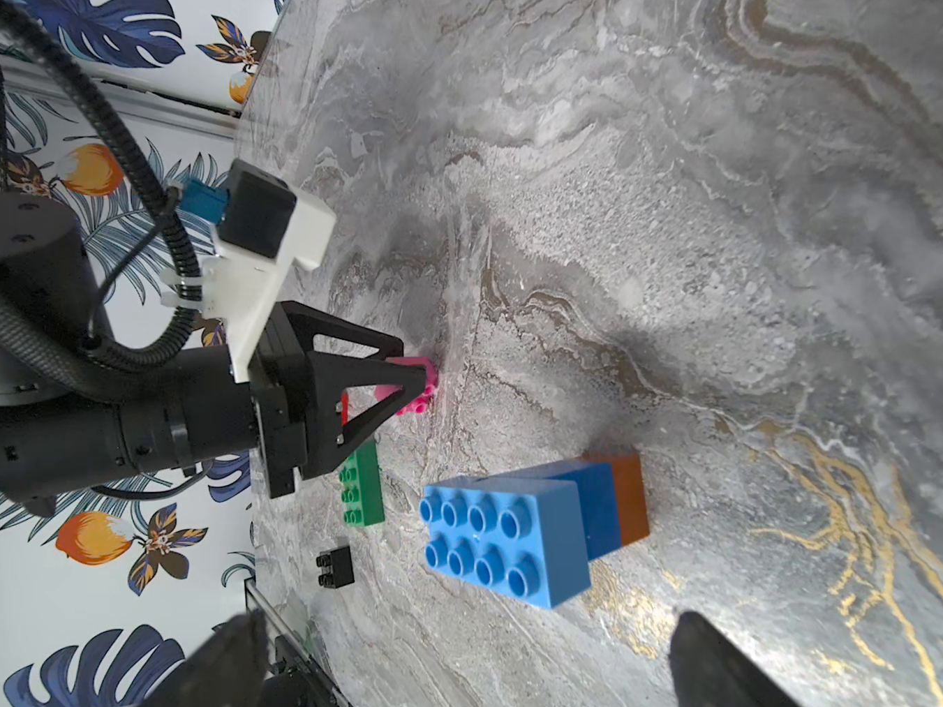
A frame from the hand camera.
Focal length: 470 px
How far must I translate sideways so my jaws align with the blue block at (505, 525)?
0.4 in right
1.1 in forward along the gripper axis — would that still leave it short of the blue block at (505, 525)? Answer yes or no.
Yes
